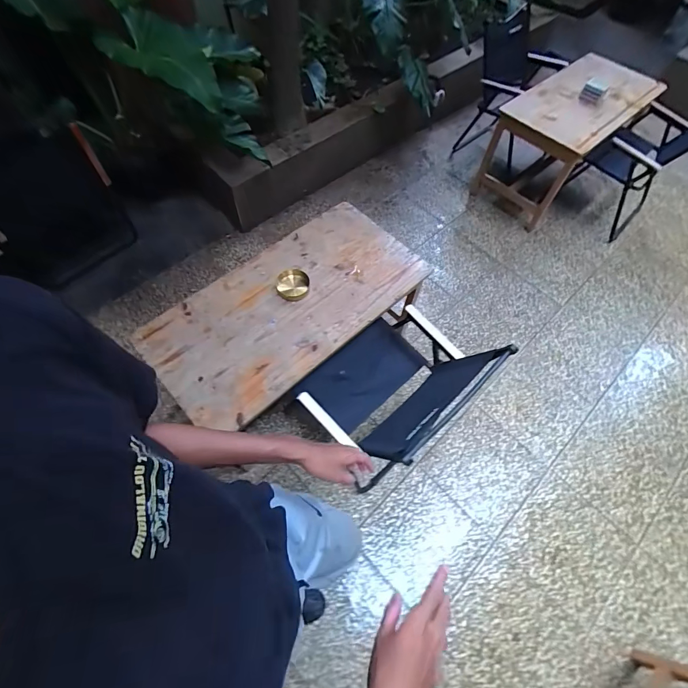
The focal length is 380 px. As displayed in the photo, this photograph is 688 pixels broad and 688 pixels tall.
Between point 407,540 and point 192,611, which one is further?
point 407,540

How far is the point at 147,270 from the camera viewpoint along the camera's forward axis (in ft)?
6.666

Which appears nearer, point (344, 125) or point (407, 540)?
point (407, 540)

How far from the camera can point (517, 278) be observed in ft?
6.622

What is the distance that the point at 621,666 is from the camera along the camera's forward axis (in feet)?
4.084

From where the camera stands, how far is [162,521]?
0.312 metres

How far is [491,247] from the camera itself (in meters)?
2.111

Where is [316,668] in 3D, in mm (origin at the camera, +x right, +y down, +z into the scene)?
(-91, 1055, 1227)

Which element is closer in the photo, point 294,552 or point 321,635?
point 294,552

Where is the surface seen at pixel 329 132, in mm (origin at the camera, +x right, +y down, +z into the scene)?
(-80, -1202, 2139)

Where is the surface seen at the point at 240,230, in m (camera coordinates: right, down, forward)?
(-0.602, -0.662, 2.193)

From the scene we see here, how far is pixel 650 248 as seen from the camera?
215.8 centimetres

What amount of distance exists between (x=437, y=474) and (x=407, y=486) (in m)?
0.136

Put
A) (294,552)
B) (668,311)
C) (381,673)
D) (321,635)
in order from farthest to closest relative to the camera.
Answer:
(668,311) → (321,635) → (294,552) → (381,673)

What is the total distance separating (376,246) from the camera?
1.447m

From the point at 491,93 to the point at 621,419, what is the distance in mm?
1917

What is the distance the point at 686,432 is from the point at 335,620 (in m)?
1.655

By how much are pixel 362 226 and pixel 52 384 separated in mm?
1349

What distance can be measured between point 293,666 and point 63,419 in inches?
54.88

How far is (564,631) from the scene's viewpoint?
128.7 cm

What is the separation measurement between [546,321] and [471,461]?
2.796 ft

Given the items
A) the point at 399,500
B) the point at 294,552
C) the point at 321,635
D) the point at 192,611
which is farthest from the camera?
the point at 399,500

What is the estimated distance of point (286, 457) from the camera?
0.622m
